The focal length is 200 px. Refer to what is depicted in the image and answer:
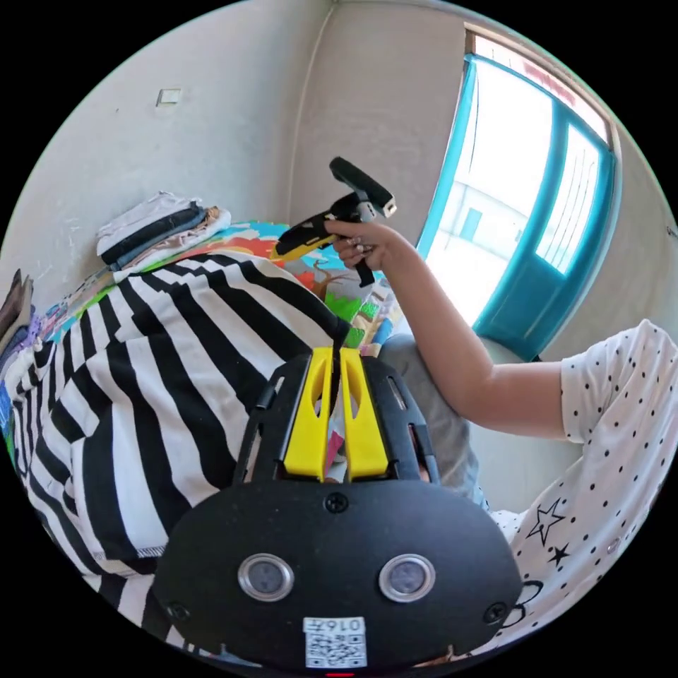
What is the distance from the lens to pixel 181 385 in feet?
0.64

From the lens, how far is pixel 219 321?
0.26 meters

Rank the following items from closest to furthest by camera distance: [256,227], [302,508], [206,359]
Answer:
[302,508] → [206,359] → [256,227]

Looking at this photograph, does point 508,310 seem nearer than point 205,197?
No

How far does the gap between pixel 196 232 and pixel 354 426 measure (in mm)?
816

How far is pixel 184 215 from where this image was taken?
1.481 ft

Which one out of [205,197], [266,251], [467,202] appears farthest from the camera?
[467,202]

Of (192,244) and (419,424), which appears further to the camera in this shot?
(192,244)

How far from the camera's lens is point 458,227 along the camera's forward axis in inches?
54.73

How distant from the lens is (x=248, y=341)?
0.799 feet

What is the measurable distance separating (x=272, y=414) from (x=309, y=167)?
1903 mm

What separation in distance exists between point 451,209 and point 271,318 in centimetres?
184.3

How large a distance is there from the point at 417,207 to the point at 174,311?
63.17 inches

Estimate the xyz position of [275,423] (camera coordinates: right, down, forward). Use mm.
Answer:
(-26, 31, 73)

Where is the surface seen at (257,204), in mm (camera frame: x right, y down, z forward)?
(-637, -1056, 1202)

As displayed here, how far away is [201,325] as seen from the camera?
25.7cm

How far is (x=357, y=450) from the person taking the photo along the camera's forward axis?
2.57 inches

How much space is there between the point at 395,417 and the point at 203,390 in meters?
0.22

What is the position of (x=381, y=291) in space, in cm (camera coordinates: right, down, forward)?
(8.7, -12.0, 43.1)

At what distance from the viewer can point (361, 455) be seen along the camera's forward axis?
64mm

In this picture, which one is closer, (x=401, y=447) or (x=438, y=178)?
(x=401, y=447)

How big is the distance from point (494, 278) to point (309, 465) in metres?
2.15

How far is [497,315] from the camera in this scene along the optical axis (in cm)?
153.6
